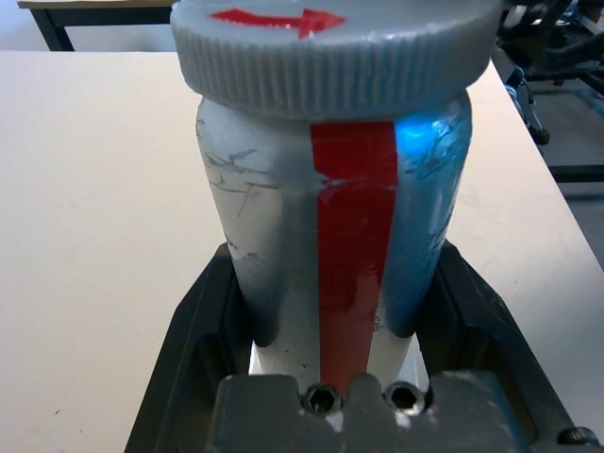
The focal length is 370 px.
(1) Tell me the distance from the viewpoint to the spot at (349, 262). Reply in plain English.
Solution: The camera sees the spot at (349, 262) at a depth of 7.7cm.
(2) Can you tell how far the bottle near (339, 236) is from the camera? Reply in plain English.
Solution: The bottle near (339, 236) sits 7.2cm from the camera.
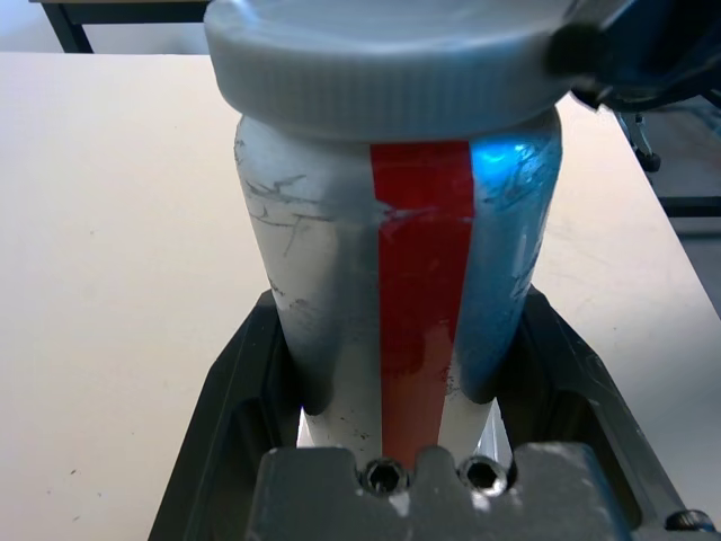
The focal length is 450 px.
(3) Tell me the distance from the viewpoint to the bottle near (417, 283). Reply in plain English.
Solution: The camera sees the bottle near (417, 283) at a depth of 7.4cm.
(4) Can you tell how far the spot at (568, 351) is from the camera? Reply in plain English.
Solution: The spot at (568, 351) sits 9.3cm from the camera.
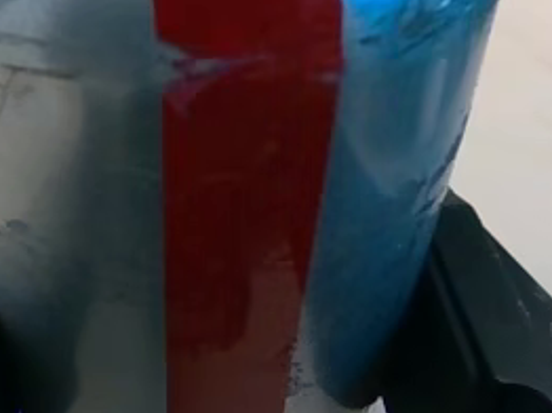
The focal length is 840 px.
(5) Tell me the distance from the viewpoint to the bottle near (192, 140). Reply in plain English.
Solution: The camera sees the bottle near (192, 140) at a depth of 6.2cm.
(6) Can you tell how far the spot at (268, 291) is from the camera? Reply in plain English.
Solution: The spot at (268, 291) sits 7.6cm from the camera.
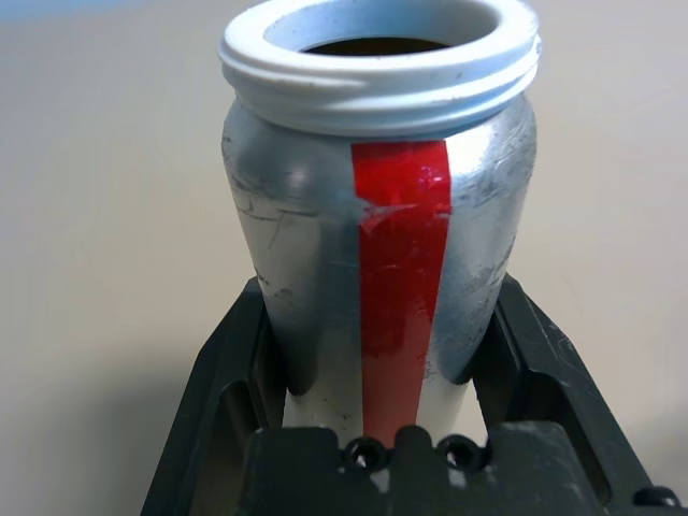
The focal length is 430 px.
(7) Tell me the distance from the viewpoint to the bottle near (381, 204). Reply in plain English.
Solution: The camera sees the bottle near (381, 204) at a depth of 5.9cm.
(8) Can you tell how far the spot at (267, 203) is from the camera? Reply in plain English.
Solution: The spot at (267, 203) sits 6.3cm from the camera.
